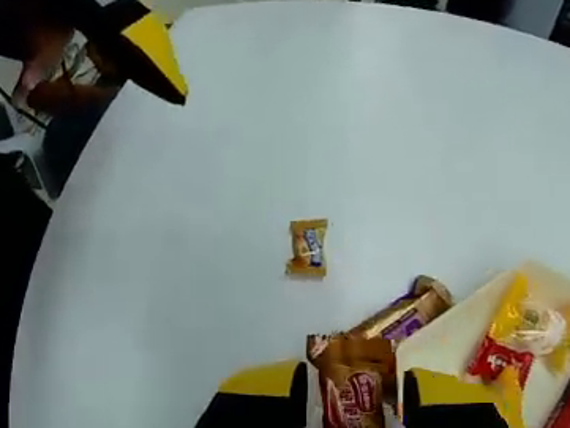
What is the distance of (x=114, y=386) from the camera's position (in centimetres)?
19.4

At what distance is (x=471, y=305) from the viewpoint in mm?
175

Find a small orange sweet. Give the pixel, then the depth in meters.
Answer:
(310, 245), 0.234 meters

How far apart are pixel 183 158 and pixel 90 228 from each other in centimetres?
11.0

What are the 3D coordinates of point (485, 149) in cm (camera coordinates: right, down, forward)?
(19.5, -6.6, 28.2)

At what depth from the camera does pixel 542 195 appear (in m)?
0.247

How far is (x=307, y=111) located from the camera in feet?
1.060

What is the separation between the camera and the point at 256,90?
1.147 feet

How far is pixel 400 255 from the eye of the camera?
231 mm

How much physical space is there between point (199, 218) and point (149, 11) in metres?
0.165

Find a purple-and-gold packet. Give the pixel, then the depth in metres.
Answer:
[403, 310], 0.193 metres

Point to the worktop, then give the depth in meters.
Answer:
(458, 136), 0.293 meters

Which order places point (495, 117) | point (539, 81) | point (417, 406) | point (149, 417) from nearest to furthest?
point (417, 406) < point (149, 417) < point (495, 117) < point (539, 81)

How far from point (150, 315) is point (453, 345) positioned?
207 millimetres

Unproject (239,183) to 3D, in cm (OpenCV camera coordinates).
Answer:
(-3.9, -2.5, 27.9)

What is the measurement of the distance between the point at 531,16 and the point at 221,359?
2395 mm

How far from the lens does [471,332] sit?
17.7cm

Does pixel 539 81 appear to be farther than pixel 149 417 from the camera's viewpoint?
Yes

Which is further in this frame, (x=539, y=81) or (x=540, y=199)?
(x=539, y=81)

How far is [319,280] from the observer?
0.227 m
